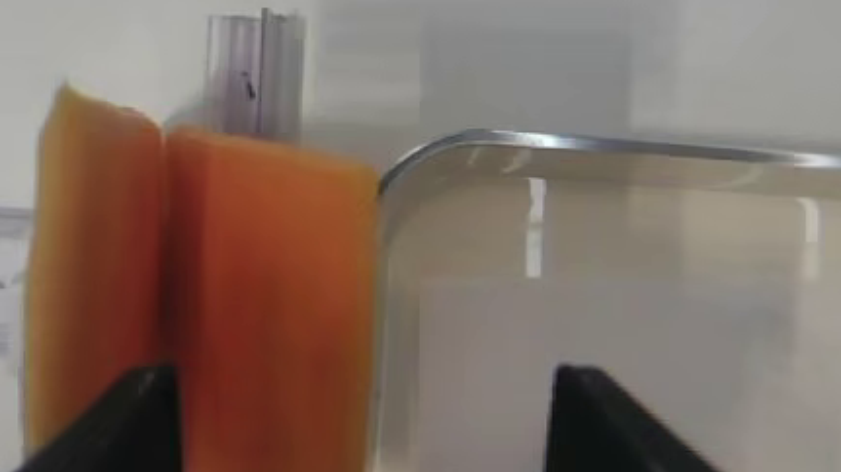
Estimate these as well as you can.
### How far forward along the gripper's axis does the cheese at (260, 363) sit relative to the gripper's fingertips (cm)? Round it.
5 cm

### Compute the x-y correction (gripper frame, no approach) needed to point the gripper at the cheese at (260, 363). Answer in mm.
Left 18 mm, down 23 mm

